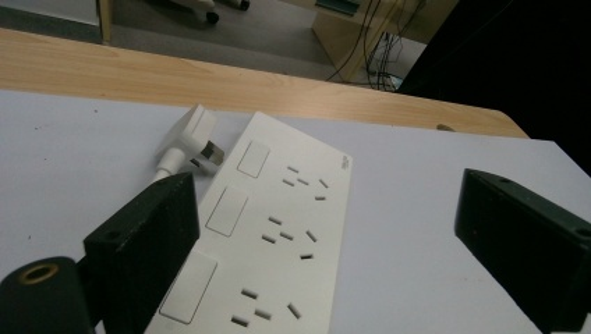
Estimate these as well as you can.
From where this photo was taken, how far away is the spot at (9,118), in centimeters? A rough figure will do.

around 18 centimeters

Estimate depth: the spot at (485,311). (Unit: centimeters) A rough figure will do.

around 23 centimeters

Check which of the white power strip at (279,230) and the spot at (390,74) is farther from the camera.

the spot at (390,74)

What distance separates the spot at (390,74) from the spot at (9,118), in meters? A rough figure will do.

around 1.95 meters

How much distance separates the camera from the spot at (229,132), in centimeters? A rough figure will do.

around 24 centimeters

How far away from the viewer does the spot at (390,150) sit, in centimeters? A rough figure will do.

around 31 centimeters

